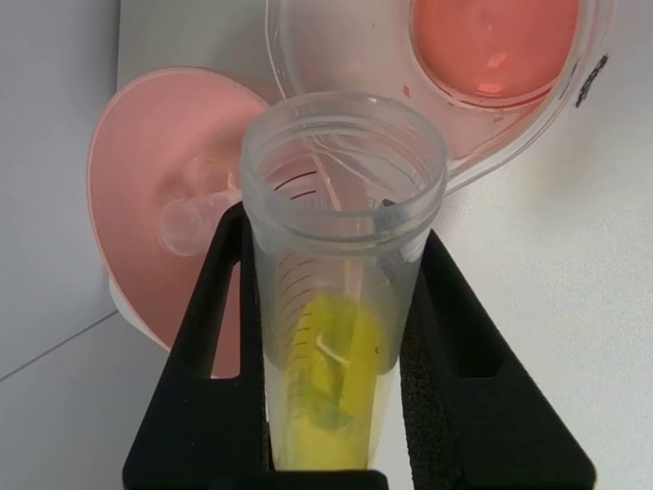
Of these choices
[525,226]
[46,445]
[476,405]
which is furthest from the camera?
[46,445]

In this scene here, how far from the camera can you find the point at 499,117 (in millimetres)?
229

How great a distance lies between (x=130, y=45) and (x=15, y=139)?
87 mm

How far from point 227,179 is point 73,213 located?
0.130m

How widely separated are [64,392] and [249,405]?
1.377 feet

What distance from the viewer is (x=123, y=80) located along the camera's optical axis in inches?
12.42

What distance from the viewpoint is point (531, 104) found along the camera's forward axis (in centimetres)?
22.1

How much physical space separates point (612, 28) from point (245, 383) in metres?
0.197

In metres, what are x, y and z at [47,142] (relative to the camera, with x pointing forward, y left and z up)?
(0.295, 0.165, 0.061)

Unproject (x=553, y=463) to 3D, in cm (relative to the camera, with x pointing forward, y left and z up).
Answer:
(6.7, -2.8, -2.7)

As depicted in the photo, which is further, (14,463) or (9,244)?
(14,463)

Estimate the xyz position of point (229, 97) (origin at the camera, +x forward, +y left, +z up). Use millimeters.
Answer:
(235, 45, 67)

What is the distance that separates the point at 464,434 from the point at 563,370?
0.707ft

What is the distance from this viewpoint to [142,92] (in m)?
0.219

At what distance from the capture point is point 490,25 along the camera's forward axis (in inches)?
8.46

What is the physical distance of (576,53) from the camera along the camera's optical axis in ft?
0.679

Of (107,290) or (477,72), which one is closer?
(477,72)

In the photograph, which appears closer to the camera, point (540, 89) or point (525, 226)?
point (540, 89)

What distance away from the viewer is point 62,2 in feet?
0.857

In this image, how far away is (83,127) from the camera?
0.313 metres

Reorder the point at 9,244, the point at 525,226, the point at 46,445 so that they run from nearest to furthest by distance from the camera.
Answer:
the point at 525,226 → the point at 9,244 → the point at 46,445

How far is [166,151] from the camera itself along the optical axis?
10.57 inches

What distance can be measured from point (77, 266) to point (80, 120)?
0.375ft
